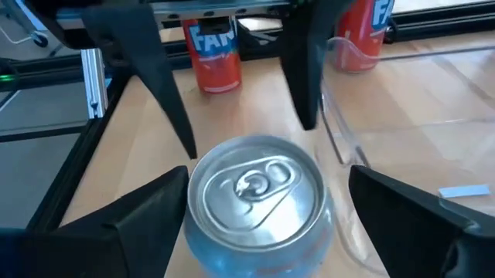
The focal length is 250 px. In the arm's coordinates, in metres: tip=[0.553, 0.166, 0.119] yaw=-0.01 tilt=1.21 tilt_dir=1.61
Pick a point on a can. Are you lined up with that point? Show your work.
Can: pixel (255, 196)
Spot straight below the gripper: (272, 183)
Offset right in the picture ≈ -0.007 m
Offset up in the picture ≈ -0.011 m
Picture right, in the arm's axes = (cos(yaw), sin(yaw)) = (cos(-0.01), sin(-0.01)) = (1.000, -0.010)
Picture up, in the arm's axes = (-sin(yaw), cos(yaw)) = (0.010, 1.000)
Move = offset right * picture right + offset up * picture up = -0.007 * (1.000, -0.010) + (-0.011) * (0.010, 1.000) = (-0.007, -0.011) m
New position = tip + move = (0.553, 0.166) + (-0.007, -0.011) = (0.546, 0.155) m
Length of the move = sqrt((-0.007)^2 + (-0.011)^2) = 0.013 m
Lined up (within 0.02 m)? 0.013 < 0.02, so yes
